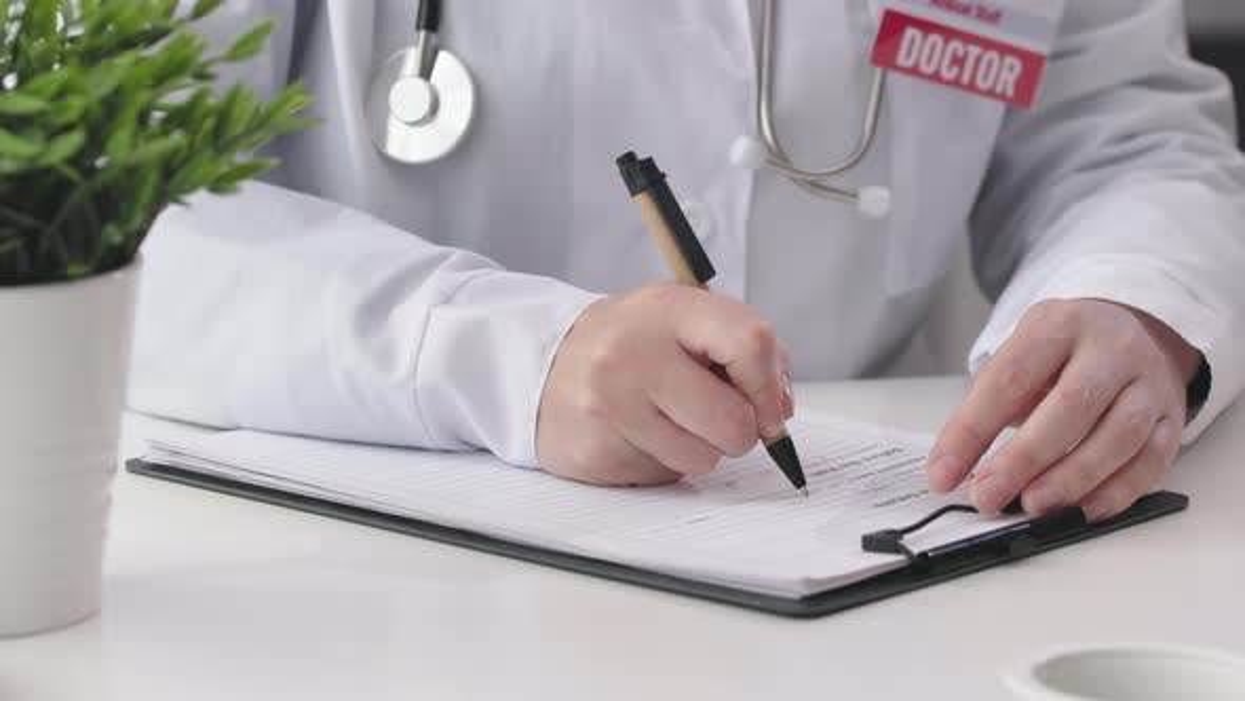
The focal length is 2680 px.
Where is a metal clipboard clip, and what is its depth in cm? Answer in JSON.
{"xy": [978, 543], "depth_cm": 88.2}
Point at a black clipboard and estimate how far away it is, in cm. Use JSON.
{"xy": [684, 588], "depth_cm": 84.2}
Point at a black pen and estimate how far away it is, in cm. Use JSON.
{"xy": [691, 267], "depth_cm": 96.0}
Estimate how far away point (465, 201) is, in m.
1.19
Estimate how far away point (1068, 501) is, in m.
0.93
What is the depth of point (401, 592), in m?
0.85
